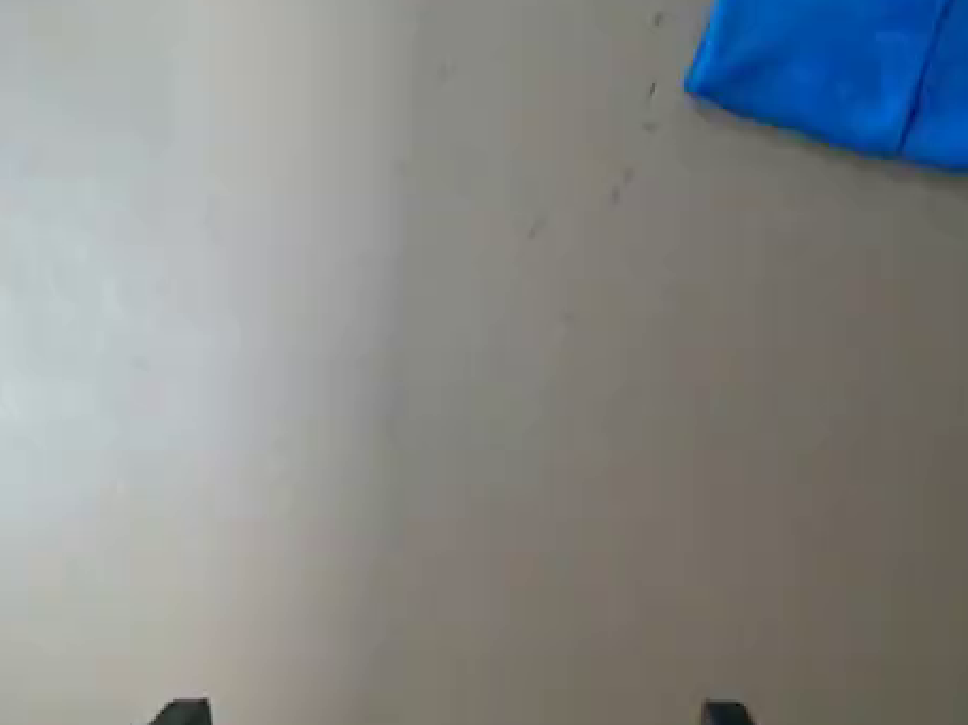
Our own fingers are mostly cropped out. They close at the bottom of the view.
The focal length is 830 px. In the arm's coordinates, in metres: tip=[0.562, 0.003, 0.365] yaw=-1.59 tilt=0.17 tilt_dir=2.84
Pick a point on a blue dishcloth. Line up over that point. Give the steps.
Blue dishcloth: at (873, 30)
Where the gripper would land: (523, 345)
Gap right in the image ≈ 0.187 m
Gap up in the image ≈ 0.172 m
Image right, in the arm's axes = (cos(yaw), sin(yaw)) = (cos(-1.59), sin(-1.59)) = (-0.019, -1.000)
Image up, in the arm's axes = (-sin(yaw), cos(yaw)) = (1.000, -0.019)
Move = gap right × image right + gap up × image up = 0.187 × (-0.019, -1.000) + 0.172 × (1.000, -0.019) = (0.168, -0.190) m
Target = tip + move = (0.562, 0.003) + (0.168, -0.190) = (0.730, -0.187) m
Distance to move = √(0.168² + (-0.190)²) = 0.254 m
Lined up before moving (within 0.02 m)? 0.254 ≥ 0.02, so no
